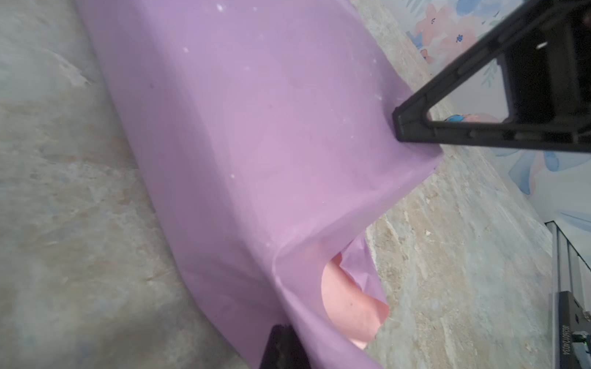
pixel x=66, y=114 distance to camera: 4.7 in
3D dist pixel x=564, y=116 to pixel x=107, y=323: 7.8 in
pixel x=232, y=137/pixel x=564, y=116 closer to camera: pixel x=232, y=137
